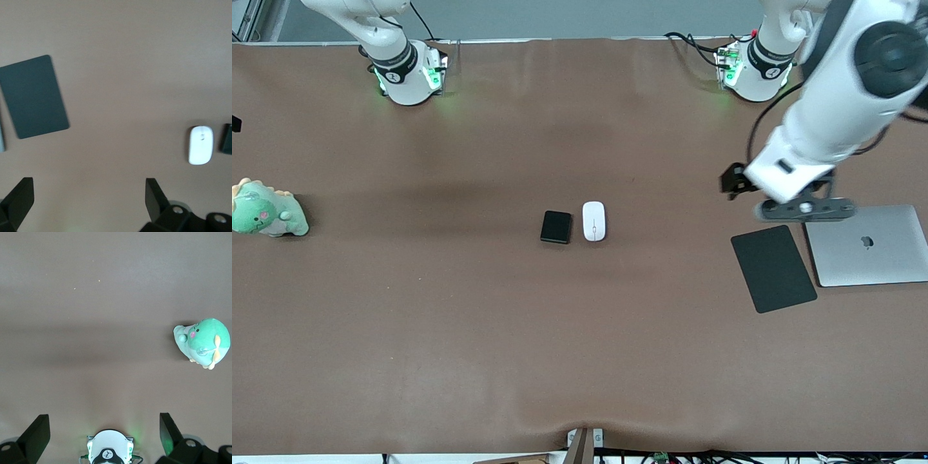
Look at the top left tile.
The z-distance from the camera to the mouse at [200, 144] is 50.9 centimetres.
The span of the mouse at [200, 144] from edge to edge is 6.3 centimetres.
